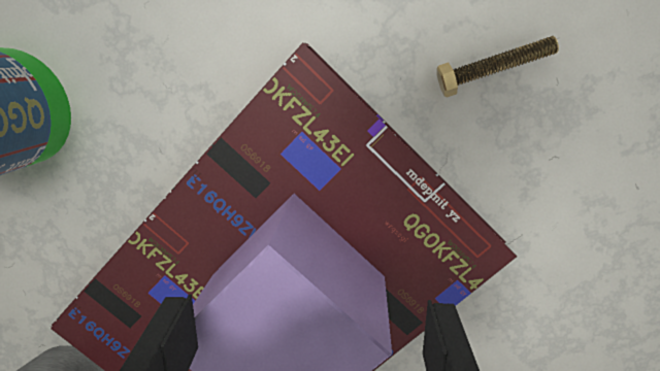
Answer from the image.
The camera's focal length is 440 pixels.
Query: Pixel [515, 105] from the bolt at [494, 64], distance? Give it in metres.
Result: I get 0.025 metres.
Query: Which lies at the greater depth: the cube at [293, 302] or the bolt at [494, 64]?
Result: The bolt is farther.
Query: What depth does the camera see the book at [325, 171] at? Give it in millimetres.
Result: The depth is 198 millimetres.
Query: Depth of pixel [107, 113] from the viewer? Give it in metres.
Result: That's 0.216 metres.
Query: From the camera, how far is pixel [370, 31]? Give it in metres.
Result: Around 0.196 metres.
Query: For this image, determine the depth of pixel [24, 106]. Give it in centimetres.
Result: Around 18.7 centimetres.
